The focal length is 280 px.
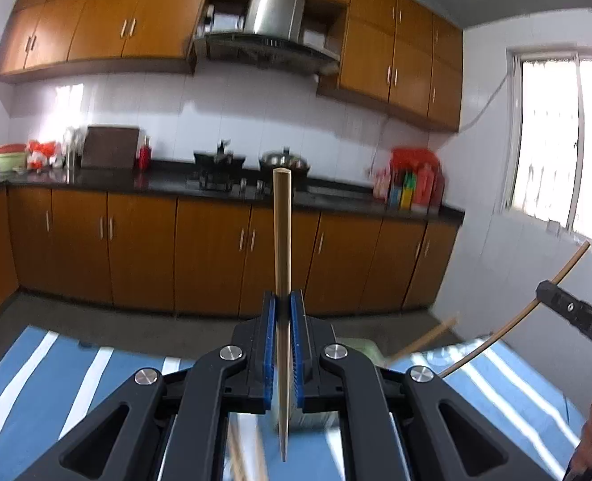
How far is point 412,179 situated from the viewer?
1965mm

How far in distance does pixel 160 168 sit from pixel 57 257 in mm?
890

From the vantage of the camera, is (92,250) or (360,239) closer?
(92,250)

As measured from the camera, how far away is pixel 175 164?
165.1 centimetres

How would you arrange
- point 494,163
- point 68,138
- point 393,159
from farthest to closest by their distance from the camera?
point 393,159
point 494,163
point 68,138

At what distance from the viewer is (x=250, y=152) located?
1784mm

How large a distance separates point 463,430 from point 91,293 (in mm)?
1710

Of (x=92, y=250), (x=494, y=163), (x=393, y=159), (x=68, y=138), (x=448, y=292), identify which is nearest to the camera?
(x=92, y=250)

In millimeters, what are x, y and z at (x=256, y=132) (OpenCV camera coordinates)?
(-266, -725, 1751)

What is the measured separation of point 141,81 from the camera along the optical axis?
1.407 meters

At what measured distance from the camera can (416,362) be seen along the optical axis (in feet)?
1.777

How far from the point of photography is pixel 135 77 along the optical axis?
1384mm

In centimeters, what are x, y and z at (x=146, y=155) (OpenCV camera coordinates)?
(-95.6, -53.8, 151.9)

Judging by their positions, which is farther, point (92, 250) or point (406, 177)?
point (406, 177)

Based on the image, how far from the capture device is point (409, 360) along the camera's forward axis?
54.8cm

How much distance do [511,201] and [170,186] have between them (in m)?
2.156

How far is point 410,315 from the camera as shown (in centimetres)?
194.2

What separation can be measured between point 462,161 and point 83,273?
265.5 centimetres

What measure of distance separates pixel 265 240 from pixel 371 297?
84.1 centimetres

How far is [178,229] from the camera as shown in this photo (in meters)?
1.278

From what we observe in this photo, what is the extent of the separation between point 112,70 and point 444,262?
2716mm

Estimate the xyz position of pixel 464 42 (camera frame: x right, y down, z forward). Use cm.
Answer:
(145.1, -162.6, 152.8)

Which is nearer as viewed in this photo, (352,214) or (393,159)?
(352,214)
